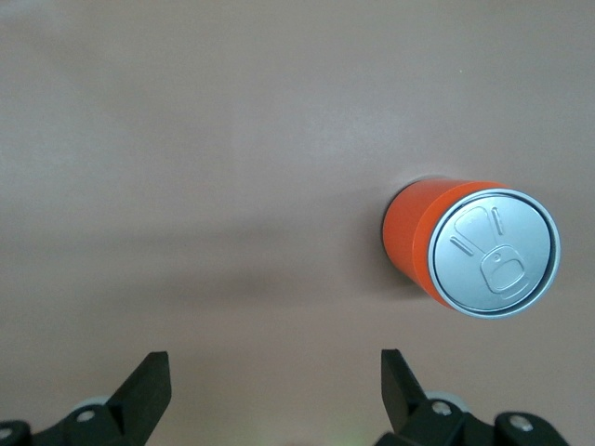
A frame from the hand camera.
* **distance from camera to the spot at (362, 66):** 603 mm
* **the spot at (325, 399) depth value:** 689 mm
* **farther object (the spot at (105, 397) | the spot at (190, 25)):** The spot at (105, 397)
